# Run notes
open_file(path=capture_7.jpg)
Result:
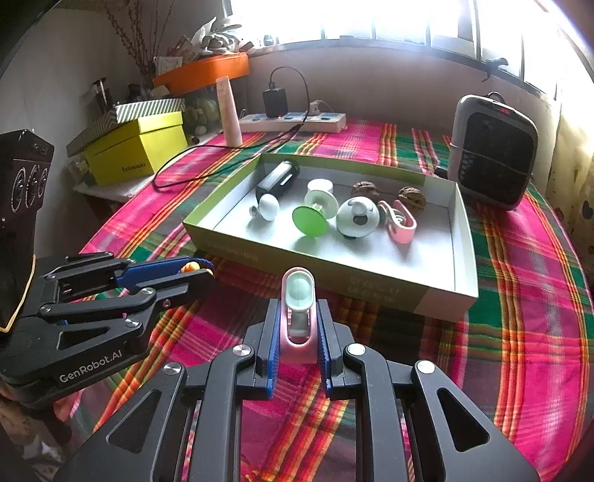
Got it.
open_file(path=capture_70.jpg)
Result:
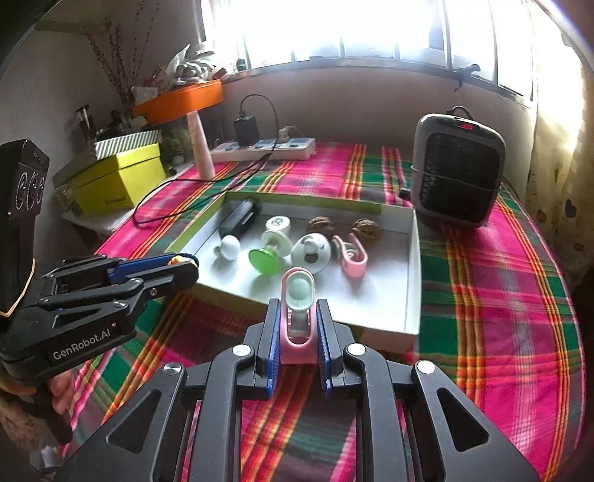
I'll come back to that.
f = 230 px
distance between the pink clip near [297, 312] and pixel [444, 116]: 251 mm
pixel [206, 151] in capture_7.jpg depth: 415 mm
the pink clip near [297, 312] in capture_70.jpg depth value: 106 mm
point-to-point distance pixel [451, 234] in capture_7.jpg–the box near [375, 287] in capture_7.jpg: 118 mm
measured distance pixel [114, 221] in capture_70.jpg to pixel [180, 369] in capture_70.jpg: 481 mm
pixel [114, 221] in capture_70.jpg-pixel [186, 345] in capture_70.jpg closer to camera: pixel [186, 345] in capture_70.jpg
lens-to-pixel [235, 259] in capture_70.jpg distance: 242 mm
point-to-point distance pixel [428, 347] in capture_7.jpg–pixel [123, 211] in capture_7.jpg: 444 mm
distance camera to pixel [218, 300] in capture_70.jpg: 184 mm
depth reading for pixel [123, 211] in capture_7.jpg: 306 mm
